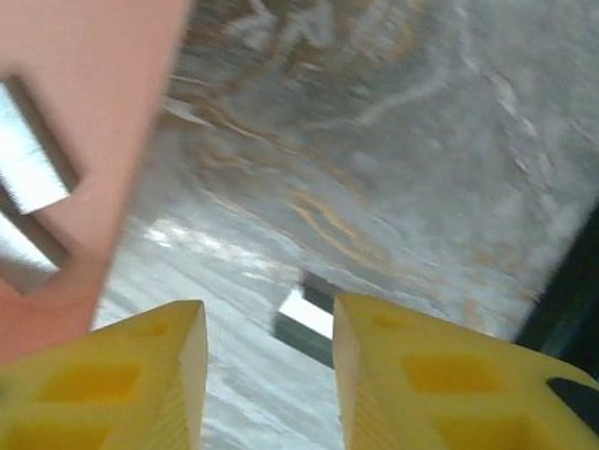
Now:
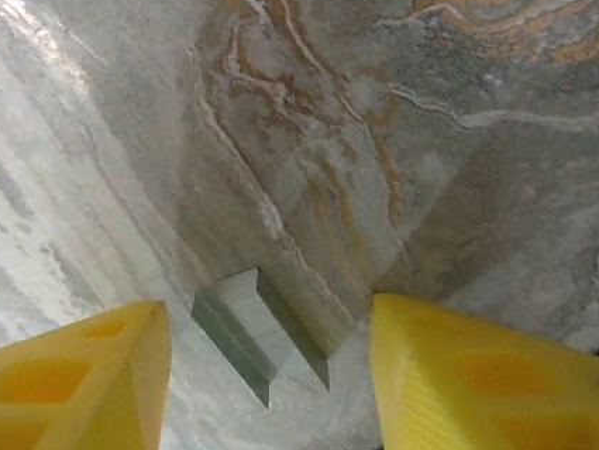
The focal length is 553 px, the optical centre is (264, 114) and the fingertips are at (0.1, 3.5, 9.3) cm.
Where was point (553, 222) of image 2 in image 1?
[466, 155]
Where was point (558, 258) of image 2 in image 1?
[492, 177]
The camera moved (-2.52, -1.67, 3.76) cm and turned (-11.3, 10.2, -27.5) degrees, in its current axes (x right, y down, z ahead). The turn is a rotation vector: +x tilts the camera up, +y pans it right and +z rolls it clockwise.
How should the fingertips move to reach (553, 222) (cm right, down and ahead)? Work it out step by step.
Same point in image 1: (466, 155)
Lens distortion: small
Corrected for the turn = (466, 155) rotated by (11.3, -10.2, 27.5) degrees = (348, 112)
Disparity in x = 348 - 553 = -205 px
Pixels from centre = 348 - 264 = 84 px
Depth = (focal length × move right - pixels from centre × move ahead) / disparity = (553 × (-2.52) - 84 × 3.76) / (-205) = (-1393.56 - 315.84) / (-205) = -1709.4 / (-205) = 8.3 cm
Right of the camera = (x - centre x) × depth / focal length = (553 - 264) × 8.3 / 553 = 4.3 cm
Down from the camera = (y - centre y) × depth / focal length = (222 - 114) × 8.3 / 553 = 1.6 cm
From the fingertips = (right, down, depth) - fingertips = (4.3, 1.6, 8.3) - (0.1, 3.5, 9.3) = (4.2, -1.9, -1.0) cm
Would closing now pinch that exact spot? no
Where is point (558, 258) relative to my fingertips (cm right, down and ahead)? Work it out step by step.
Same point in image 1: (492, 177)
Lens distortion: small
Corrected for the turn = (492, 177) rotated by (11.3, -10.2, 27.5) degrees = (358, 140)
Disparity in x = 358 - 558 = -200 px
Pixels from centre = 358 - 264 = 94 px
Depth = (focal length × move right - pixels from centre × move ahead) / disparity = (553 × (-2.52) - 94 × 3.76) / (-200) = (-1393.56 - 353.44) / (-200) = -1747 / (-200) = 8.7 cm
Right of the camera = (x - centre x) × depth / focal length = (558 - 264) × 8.7 / 553 = 4.6 cm
Down from the camera = (y - centre y) × depth / focal length = (258 - 114) × 8.7 / 553 = 2.3 cm
From the fingertips = (right, down, depth) - fingertips = (4.6, 2.3, 8.7) - (0.1, 3.5, 9.3) = (4.5, -1.2, -0.6) cm
Would closing now pinch that exact spot? maybe
